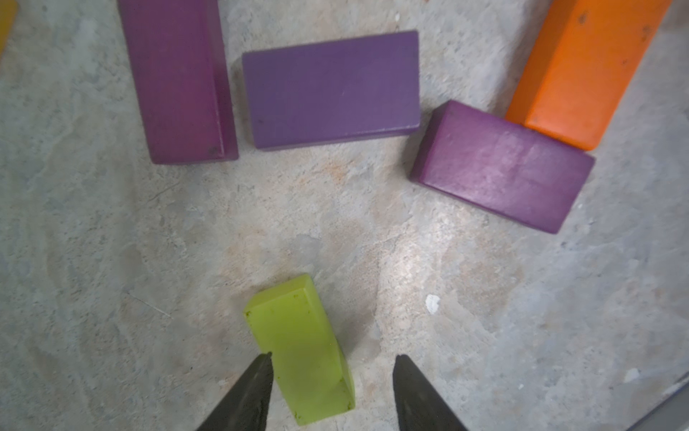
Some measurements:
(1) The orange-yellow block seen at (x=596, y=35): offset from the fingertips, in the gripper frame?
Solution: Right by 0.083 metres; up by 0.104 metres; forward by 0.032 metres
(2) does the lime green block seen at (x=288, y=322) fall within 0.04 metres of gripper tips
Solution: Yes
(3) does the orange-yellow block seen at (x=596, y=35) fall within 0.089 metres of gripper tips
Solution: No
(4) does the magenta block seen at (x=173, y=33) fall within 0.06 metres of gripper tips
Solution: No
